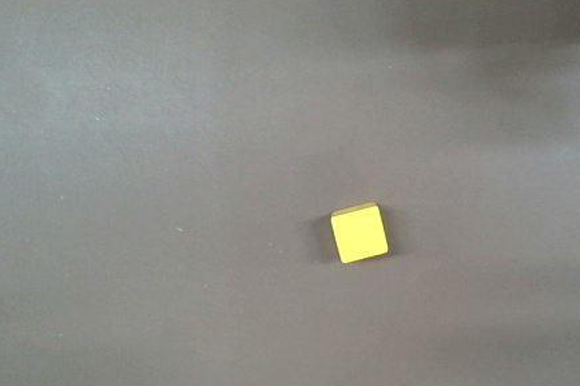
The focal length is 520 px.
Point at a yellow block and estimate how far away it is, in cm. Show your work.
Pixel: (357, 226)
Endpoints: (353, 207), (366, 258)
Size in pixels = sqrt((366 - 353)^2 + (258 - 207)^2) = 53 px
True size ≈ 5.4 cm
Distance from the camera = focal length * true size / size in pixels = 520 * 5.4 / 53 = 53.0 cm
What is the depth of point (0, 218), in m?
0.570
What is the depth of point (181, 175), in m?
0.563
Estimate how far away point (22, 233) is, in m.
0.573
